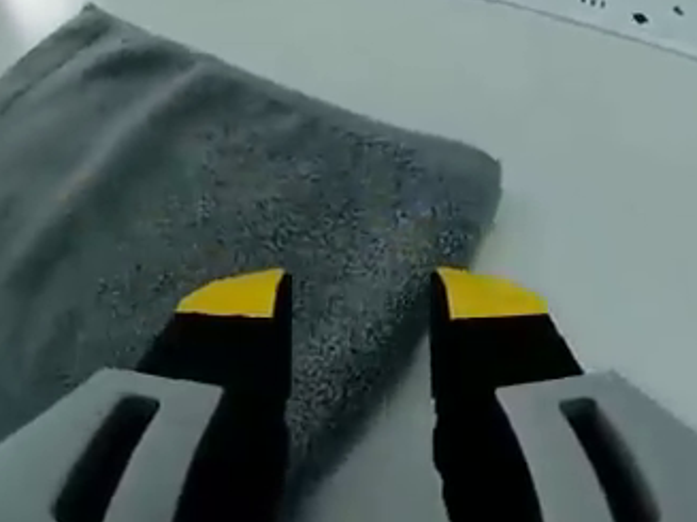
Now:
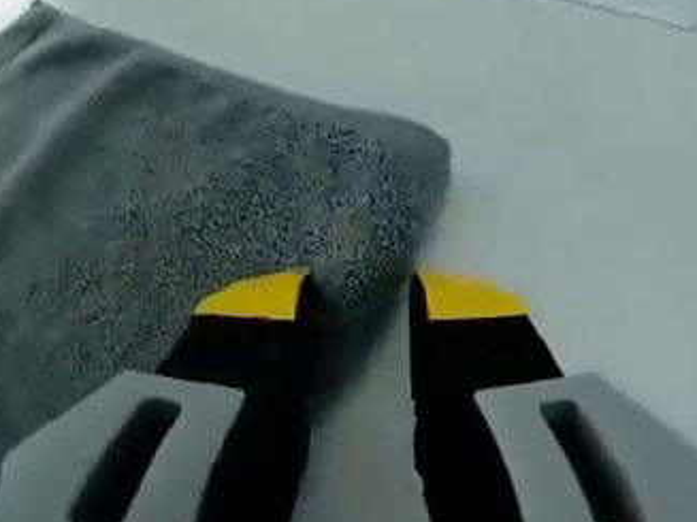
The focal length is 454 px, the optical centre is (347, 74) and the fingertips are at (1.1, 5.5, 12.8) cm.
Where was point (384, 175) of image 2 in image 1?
[444, 192]
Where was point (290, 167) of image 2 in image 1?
[357, 182]
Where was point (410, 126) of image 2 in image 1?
[467, 149]
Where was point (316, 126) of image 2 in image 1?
[382, 146]
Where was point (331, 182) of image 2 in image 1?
[395, 196]
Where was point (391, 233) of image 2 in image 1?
[451, 242]
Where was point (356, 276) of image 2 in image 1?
[420, 279]
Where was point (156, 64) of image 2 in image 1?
[222, 80]
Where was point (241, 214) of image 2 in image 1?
[312, 223]
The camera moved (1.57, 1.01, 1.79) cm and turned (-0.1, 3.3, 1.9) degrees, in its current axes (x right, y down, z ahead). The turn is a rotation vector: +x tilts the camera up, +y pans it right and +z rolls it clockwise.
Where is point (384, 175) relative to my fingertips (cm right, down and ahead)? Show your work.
Same point in image 1: (444, 192)
Lens distortion: too large to triangulate
Depth by eye ≈ 14.8 cm
Right of the camera = (x - centre x) * depth / focal length = (384 - 347) * 14.8 / 454 = 1.2 cm
Down from the camera = (y - centre y) * depth / focal length = (175 - 74) * 14.8 / 454 = 3.3 cm
Offset = (right, down, depth) - fingertips = (1.2, 3.3, 14.8) - (1.1, 5.5, 12.8) = (0.1, -2.2, 2.0) cm
Would closing now pinch that exact spot? no
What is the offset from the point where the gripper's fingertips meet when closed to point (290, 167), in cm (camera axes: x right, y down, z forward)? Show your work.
Same point in image 1: (357, 182)
Lens distortion: small
Without the rotation = (357, 182) rotated by (0.1, -3.3, -1.9) degrees = (334, 181)
Shift in x = 334 - 290 = 44 px
Pixels from centre = 334 - 347 = -13 px
Depth = (focal length * move right - pixels from centre * move ahead) / shift = (454 * 1.57 - (-13) * 1.79) / 44 = (712.78 - (-23.27)) / 44 = 736.05 / 44 = 16.7 cm
Right of the camera = (x - centre x) * depth / focal length = (290 - 347) * 16.7 / 454 = -2.1 cm
Down from the camera = (y - centre y) * depth / focal length = (167 - 74) * 16.7 / 454 = 3.4 cm
Offset = (right, down, depth) - fingertips = (-2.1, 3.4, 16.7) - (1.1, 5.5, 12.8) = (-3.2, -2.1, 3.9) cm
Would closing now pinch that exact spot? no
